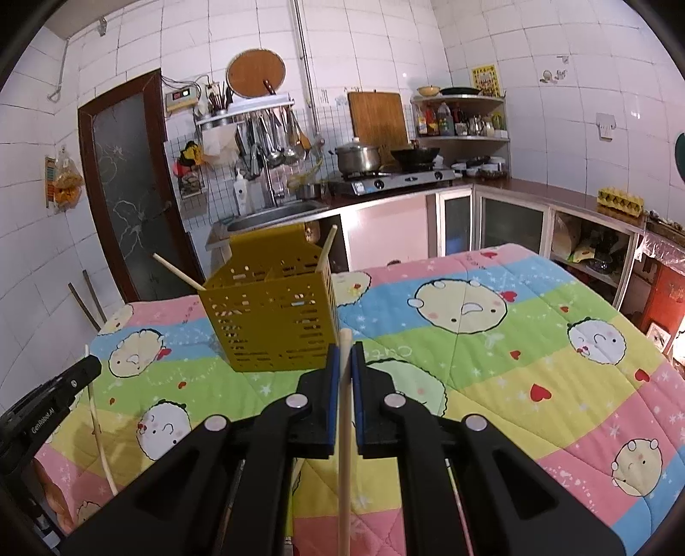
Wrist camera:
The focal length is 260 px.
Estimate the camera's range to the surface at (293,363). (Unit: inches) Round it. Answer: 12in
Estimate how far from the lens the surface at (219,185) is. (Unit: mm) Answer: 1384mm
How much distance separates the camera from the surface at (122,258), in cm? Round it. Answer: 127cm
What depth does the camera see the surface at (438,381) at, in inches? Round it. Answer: 10in
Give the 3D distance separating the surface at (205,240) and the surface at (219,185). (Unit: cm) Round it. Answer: 35cm
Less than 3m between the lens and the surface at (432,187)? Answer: Yes
